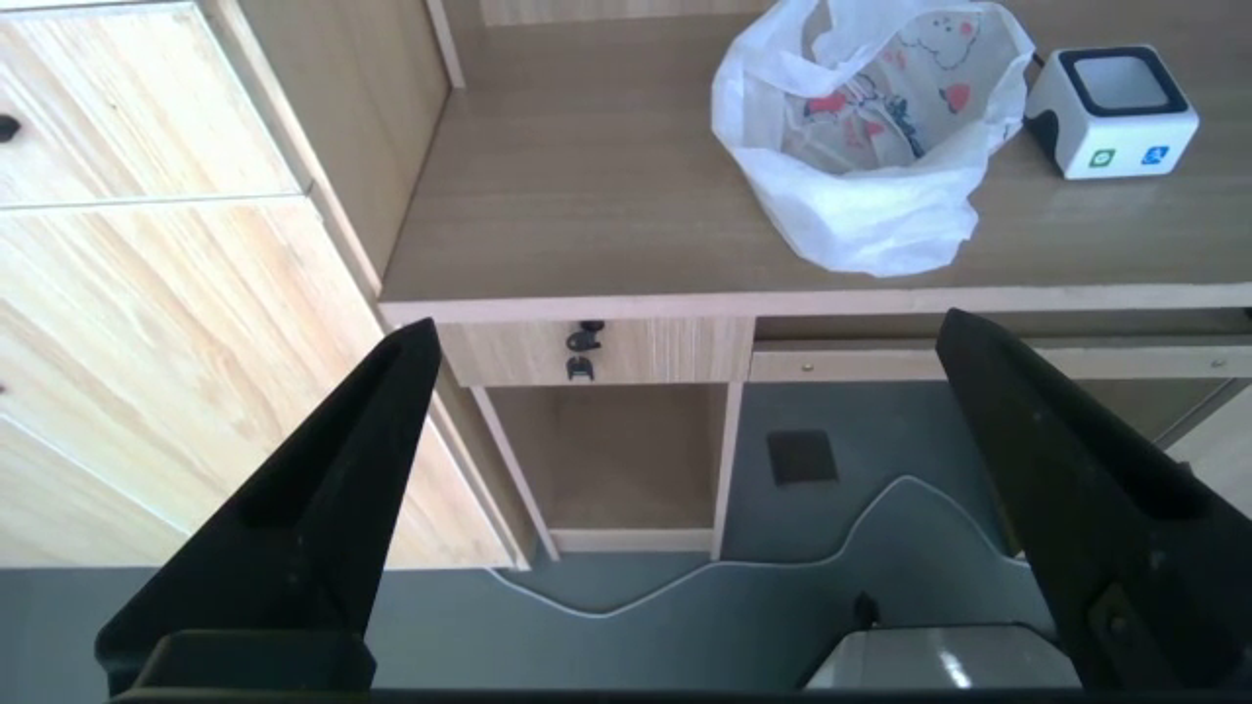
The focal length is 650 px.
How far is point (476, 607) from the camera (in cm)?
105.1
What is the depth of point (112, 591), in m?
1.09
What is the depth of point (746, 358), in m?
0.61
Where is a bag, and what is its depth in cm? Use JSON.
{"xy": [871, 88], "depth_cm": 65.3}
